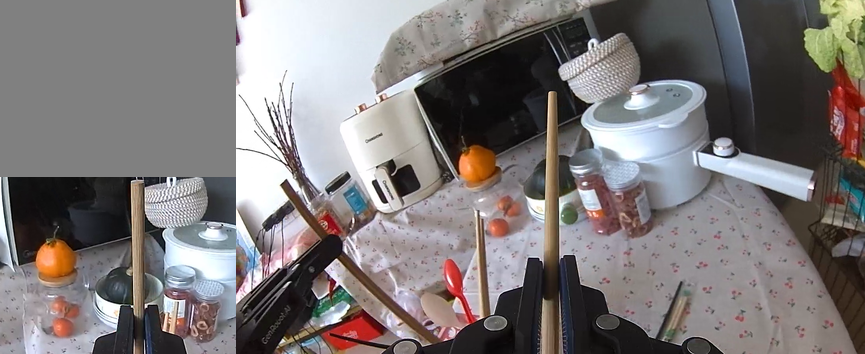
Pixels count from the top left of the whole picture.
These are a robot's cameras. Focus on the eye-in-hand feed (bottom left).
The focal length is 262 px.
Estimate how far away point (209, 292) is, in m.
0.48
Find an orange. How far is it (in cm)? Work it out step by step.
Position in the image: (56, 259)
Edge pixels: (50, 238), (59, 277)
Apparent size = √((59 − 50)² + (277 − 238)²) = 40 px
Real size ≈ 7.9 cm
Depth = focal length × real size ÷ apparent size = 262 × 7.9 ÷ 40 = 51.7 cm
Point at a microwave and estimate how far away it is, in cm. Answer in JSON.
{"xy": [80, 201], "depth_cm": 63.2}
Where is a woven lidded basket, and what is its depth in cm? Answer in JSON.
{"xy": [176, 203], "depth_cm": 59.9}
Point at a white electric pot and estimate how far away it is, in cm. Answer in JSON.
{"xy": [211, 257], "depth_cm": 50.3}
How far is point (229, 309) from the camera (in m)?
0.55
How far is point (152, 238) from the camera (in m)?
0.89
